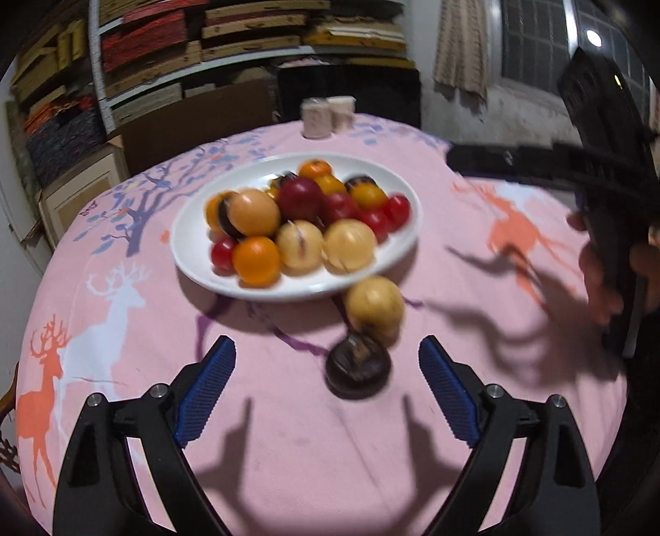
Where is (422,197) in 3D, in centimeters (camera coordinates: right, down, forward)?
(12.6, -9.8, 30.6)

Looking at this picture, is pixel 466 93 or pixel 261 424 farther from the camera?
pixel 466 93

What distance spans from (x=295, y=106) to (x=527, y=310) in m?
1.367

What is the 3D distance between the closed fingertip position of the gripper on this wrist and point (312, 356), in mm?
43

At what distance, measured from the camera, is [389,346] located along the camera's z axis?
0.550ft

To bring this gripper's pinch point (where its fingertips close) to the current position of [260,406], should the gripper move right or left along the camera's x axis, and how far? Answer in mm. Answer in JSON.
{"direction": "left", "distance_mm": 41}

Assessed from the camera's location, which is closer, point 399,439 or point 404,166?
point 399,439

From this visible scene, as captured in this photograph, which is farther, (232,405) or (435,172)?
(435,172)

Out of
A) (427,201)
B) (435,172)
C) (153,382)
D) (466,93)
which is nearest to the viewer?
(153,382)

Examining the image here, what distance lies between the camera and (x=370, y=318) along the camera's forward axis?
151 mm

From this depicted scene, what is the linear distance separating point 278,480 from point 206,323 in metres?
0.131

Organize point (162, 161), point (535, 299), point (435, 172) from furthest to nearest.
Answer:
point (162, 161) → point (435, 172) → point (535, 299)

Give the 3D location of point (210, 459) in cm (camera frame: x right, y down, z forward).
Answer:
(-7.1, 11.5, 11.1)

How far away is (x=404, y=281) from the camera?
20.9cm

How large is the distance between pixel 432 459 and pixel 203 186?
0.457 metres

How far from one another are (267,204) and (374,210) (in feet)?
0.330

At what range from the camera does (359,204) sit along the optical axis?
0.247m

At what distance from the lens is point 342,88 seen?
116.7 centimetres

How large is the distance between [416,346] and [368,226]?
109mm

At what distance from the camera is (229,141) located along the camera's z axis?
0.538 metres

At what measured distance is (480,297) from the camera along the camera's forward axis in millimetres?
187

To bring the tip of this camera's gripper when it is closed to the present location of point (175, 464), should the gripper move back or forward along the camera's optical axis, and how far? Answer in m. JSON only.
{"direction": "back", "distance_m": 0.089}

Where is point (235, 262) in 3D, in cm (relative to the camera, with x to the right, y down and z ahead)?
(-6.9, -0.7, 18.5)

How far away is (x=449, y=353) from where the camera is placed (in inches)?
6.21

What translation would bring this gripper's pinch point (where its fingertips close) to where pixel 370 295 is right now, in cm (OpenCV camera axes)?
(2.7, -2.1, 2.3)

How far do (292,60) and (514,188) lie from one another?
139.3 centimetres

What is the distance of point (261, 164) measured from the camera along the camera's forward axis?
12.89 inches
